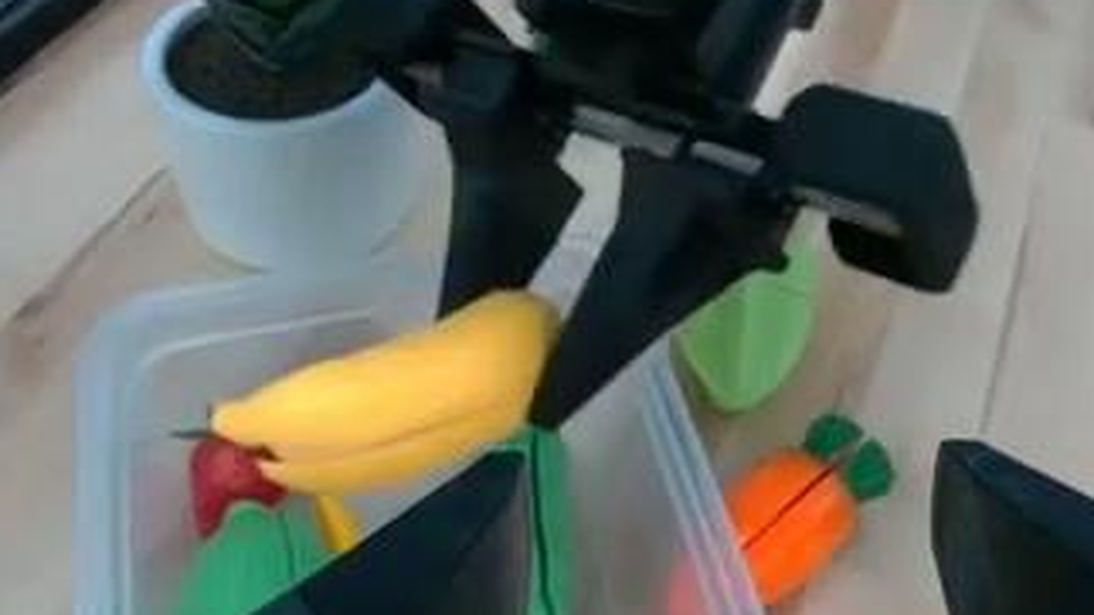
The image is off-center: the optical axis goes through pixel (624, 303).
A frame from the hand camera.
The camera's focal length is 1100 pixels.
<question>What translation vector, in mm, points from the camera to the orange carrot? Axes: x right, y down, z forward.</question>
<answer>(49, 67, 346)</answer>
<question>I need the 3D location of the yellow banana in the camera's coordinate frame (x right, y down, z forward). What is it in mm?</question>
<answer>(-55, 22, 250)</answer>
